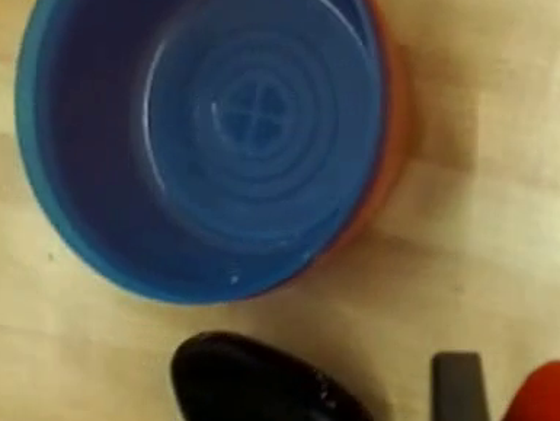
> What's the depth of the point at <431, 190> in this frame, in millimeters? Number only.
348
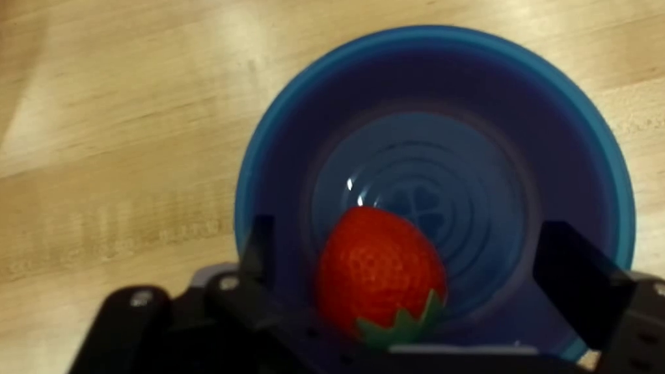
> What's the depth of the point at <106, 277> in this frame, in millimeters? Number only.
226
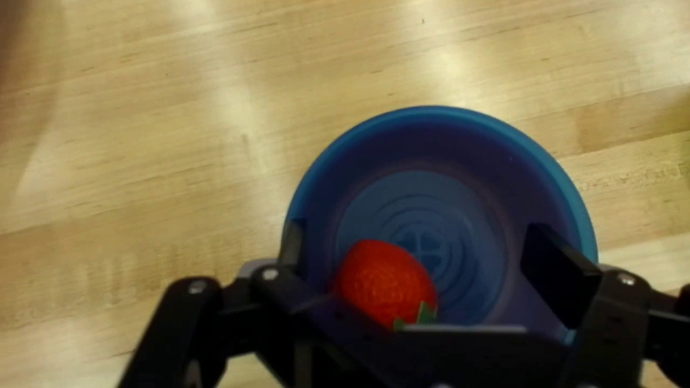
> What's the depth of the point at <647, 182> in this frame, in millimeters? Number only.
213
